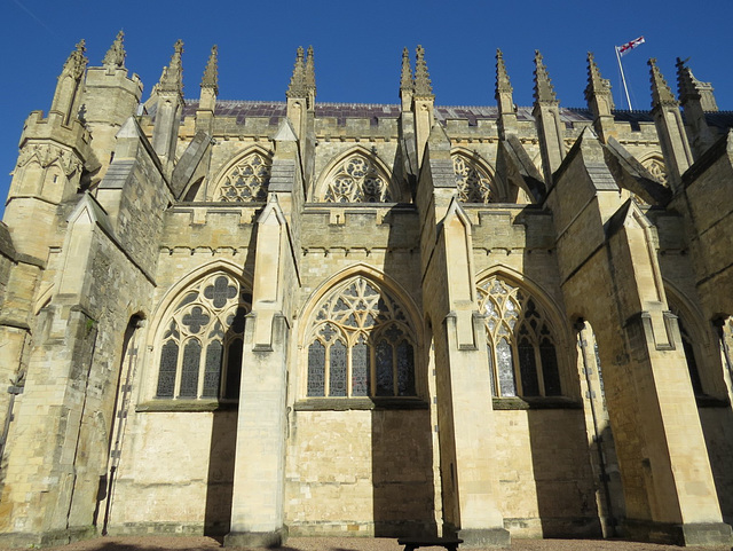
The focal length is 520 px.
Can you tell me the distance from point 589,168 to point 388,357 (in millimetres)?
6346

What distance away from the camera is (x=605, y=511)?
10609 mm

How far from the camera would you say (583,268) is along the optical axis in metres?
11.6

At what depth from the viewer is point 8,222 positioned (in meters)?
12.4

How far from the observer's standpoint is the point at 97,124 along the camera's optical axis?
68.9 ft

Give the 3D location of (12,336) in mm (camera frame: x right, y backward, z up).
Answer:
(-7738, -11273, -1325)

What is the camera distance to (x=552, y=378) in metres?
12.2

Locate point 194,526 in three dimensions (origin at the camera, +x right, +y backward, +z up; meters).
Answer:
(-3.47, -10.41, -5.05)

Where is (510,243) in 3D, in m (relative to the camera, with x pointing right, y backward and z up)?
(3.64, -13.09, 0.81)

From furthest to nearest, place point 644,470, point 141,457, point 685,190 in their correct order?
point 685,190 → point 141,457 → point 644,470

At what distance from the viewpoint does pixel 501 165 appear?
1886 centimetres

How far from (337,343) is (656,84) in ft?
44.4

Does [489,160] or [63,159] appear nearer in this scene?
[63,159]

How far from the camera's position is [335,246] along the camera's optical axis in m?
13.2

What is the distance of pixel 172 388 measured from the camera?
11.8 m

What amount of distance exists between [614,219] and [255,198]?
38.4 ft

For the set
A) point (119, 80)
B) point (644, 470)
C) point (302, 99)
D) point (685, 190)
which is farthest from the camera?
point (119, 80)

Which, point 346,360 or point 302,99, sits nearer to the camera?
point 346,360

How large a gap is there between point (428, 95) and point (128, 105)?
1306 centimetres

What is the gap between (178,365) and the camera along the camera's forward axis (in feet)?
39.3

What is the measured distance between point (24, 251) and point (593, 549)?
13.1m

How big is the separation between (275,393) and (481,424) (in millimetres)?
3776

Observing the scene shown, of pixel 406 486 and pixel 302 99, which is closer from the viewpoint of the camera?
pixel 406 486
